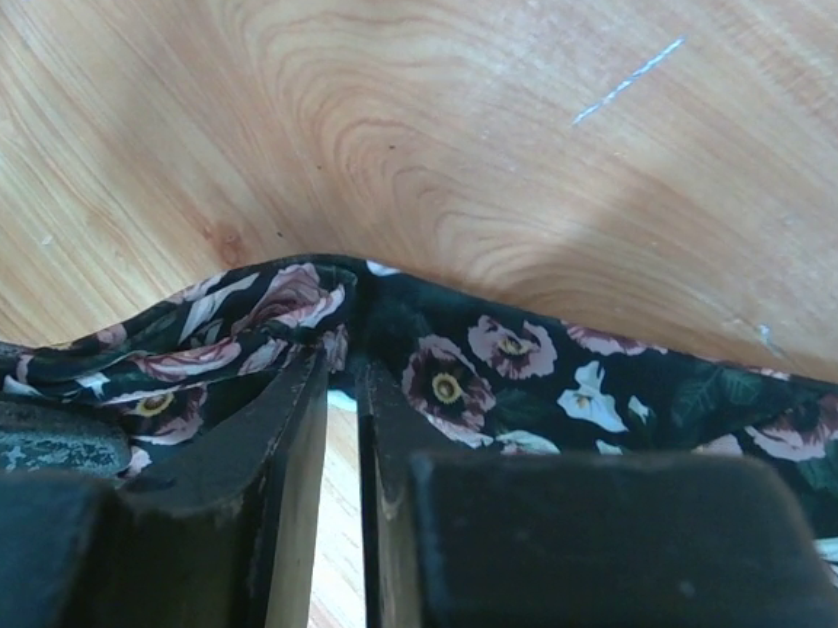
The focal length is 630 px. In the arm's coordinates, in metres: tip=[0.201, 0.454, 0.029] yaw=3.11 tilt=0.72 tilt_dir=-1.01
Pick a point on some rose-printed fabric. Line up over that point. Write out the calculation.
Rose-printed fabric: at (531, 385)
Going straight down, the gripper lands at: (362, 346)
Error right in the image ≈ 0.045 m
Error up in the image ≈ 0.003 m
Image right, in the arm's axes = (cos(yaw), sin(yaw)) = (cos(3.11), sin(3.11)) = (-1.000, 0.032)
Image up, in the arm's axes = (-sin(yaw), cos(yaw)) = (-0.032, -1.000)
Move = error right × image right + error up × image up = 0.045 × (-1.000, 0.032) + 0.003 × (-0.032, -1.000) = (-0.045, -0.002) m
Target = tip + move = (0.201, 0.454) + (-0.045, -0.002) = (0.156, 0.452) m
Length of the move = √((-0.045)² + (-0.002)²) = 0.045 m
Already lined up (within 0.02 m)? 0.045 ≥ 0.02, so no
